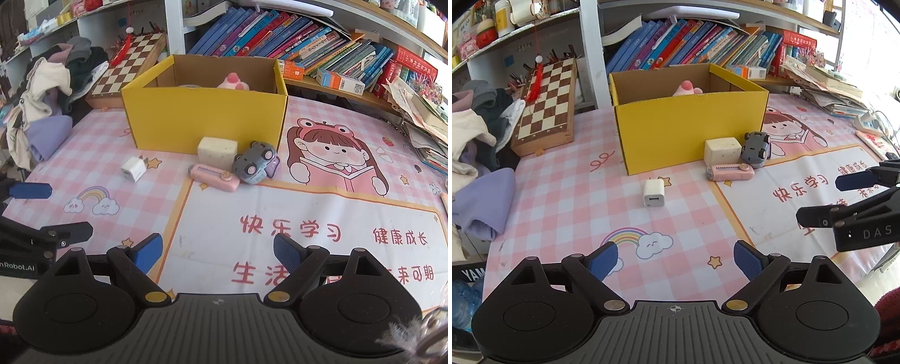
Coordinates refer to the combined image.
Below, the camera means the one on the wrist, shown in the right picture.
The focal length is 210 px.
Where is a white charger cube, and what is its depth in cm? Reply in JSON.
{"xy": [653, 193], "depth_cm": 26.2}
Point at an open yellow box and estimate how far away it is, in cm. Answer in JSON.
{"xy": [690, 134], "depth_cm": 30.2}
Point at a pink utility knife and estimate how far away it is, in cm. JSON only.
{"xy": [731, 172], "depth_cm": 30.3}
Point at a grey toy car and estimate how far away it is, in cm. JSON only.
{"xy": [756, 146], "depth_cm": 30.9}
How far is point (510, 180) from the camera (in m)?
0.266
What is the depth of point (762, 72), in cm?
59.9
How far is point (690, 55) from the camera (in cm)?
55.2
